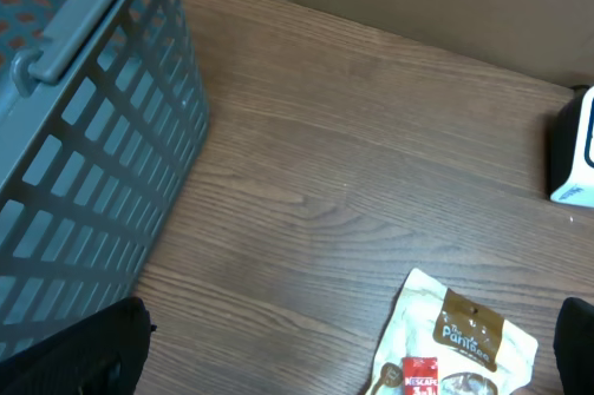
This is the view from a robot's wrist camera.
the basket at column 87, row 100 lateral offset from jaws (m)	0.14 to the left
Tool tip up/down in camera frame to the basket at column 87, row 100	up
